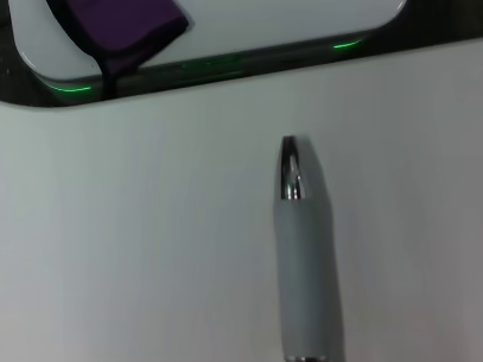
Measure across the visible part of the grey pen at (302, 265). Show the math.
True size ≈ 1.2 cm
Edge pixels: (278, 267), (325, 264)
Size in the image = √((325 − 278)² + (267 − 264)²) = 47 px
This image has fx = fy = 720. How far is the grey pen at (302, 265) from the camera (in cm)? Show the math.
Distance from the camera = focal length × true size ÷ size in the image = 720 × 1.2 ÷ 47 = 18.4 cm
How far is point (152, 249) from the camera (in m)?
0.189
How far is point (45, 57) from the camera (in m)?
0.694
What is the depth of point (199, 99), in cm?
19.4
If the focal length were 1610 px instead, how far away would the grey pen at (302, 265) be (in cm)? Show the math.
Distance from the camera = focal length × true size ÷ size in the image = 1610 × 1.2 ÷ 47 = 41.1 cm
